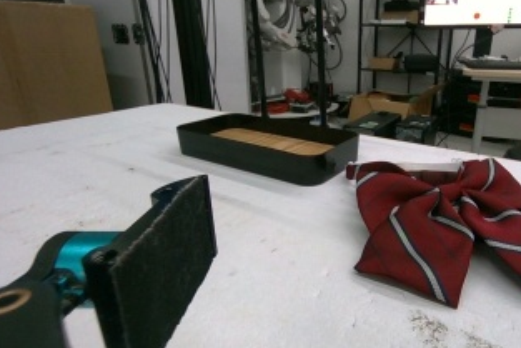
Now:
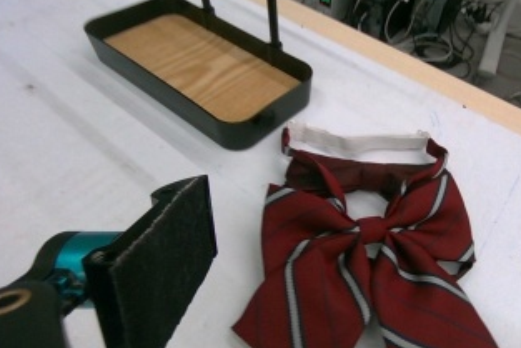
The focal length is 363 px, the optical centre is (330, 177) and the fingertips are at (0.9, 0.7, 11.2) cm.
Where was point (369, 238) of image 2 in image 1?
[449, 195]
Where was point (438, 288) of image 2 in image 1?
[519, 217]
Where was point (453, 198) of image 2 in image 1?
[503, 171]
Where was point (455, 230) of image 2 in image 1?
[513, 191]
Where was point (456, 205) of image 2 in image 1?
[507, 176]
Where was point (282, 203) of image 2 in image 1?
[370, 183]
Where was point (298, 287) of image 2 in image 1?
[406, 226]
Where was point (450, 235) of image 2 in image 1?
[511, 194]
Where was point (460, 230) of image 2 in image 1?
[517, 191]
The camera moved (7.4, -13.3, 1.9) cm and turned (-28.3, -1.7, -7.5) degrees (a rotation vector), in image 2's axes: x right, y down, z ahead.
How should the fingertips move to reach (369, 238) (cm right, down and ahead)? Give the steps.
Match in image 1: (449, 195)
Lens distortion: small
Corrected for the turn = (449, 195) rotated by (28.3, 1.7, 7.5) degrees = (482, 23)
Shift in y = 23 - 238 = -215 px
Pixels from centre = 23 - 177 = -154 px
Depth = (focal length * move down - pixels from centre * move ahead) / shift = (363 * (-13.3) - (-154) * 1.9) / (-215) = (-4827.9 - (-292.6)) / (-215) = -4535.3 / (-215) = 21.1 cm
Right of the camera = (x - centre x) * depth / focal length = (369 - 330) * 21.1 / 363 = 2.3 cm
Down from the camera = (y - centre y) * depth / focal length = (238 - 177) * 21.1 / 363 = 3.5 cm
Offset = (right, down, depth) - fingertips = (2.3, 3.5, 21.1) - (0.9, 0.7, 11.2) = (1.4, 2.8, 9.9) cm
Would the fingertips close on that exact spot? no
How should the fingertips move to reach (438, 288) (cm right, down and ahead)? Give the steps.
Match in image 1: (519, 217)
Lens distortion: small
Corrected for the turn = (519, 217) rotated by (28.3, 1.7, 7.5) degrees = (549, 58)
Shift in y = 58 - 288 = -230 px
Pixels from centre = 58 - 177 = -119 px
Depth = (focal length * move down - pixels from centre * move ahead) / shift = (363 * (-13.3) - (-119) * 1.9) / (-230) = (-4827.9 - (-226.1)) / (-230) = -4601.8 / (-230) = 20.0 cm
Right of the camera = (x - centre x) * depth / focal length = (438 - 330) * 20.0 / 363 = 6.0 cm
Down from the camera = (y - centre y) * depth / focal length = (288 - 177) * 20.0 / 363 = 6.1 cm
Offset = (right, down, depth) - fingertips = (6.0, 6.1, 20.0) - (0.9, 0.7, 11.2) = (5.1, 5.4, 8.8) cm
Would the fingertips close on that exact spot? no
